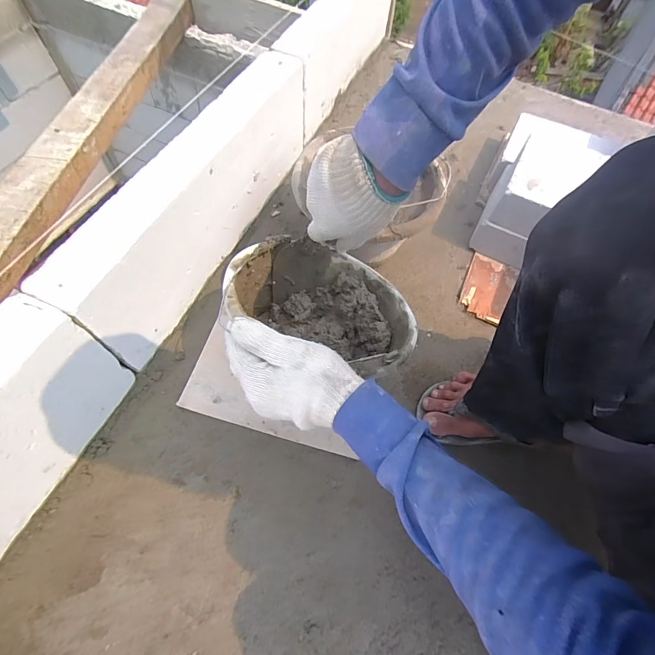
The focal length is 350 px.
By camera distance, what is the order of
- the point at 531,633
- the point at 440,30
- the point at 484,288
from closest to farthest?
1. the point at 531,633
2. the point at 440,30
3. the point at 484,288

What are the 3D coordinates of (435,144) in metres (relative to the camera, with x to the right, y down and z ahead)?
(0.089, -0.151, 0.292)

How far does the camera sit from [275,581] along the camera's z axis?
46.9 cm

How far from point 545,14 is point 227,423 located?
22.48 inches

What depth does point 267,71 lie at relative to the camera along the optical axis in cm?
63.3

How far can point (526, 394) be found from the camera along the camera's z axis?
39.1 cm

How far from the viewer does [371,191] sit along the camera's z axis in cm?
32.4

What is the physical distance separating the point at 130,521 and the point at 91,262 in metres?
0.349

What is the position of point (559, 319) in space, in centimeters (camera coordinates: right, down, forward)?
(16.1, -0.6, 24.6)

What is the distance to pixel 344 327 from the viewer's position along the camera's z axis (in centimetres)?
50.9

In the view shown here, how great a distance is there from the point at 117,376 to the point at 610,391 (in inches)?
22.17

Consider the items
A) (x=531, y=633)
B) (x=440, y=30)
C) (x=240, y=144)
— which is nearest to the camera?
(x=531, y=633)

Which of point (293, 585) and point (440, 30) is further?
point (293, 585)

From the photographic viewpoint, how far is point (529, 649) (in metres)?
0.221

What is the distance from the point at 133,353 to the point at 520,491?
60.8 centimetres

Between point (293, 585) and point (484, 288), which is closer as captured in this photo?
point (293, 585)

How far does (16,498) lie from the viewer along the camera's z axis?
0.422 m

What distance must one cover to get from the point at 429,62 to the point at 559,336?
0.745 ft

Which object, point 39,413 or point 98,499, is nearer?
point 39,413

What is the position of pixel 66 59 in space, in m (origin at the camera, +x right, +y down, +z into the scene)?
(-1.120, -1.148, 1.520)

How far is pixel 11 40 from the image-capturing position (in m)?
1.439

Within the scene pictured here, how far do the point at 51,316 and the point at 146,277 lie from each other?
12.9 cm

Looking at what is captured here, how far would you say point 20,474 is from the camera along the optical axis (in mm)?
413
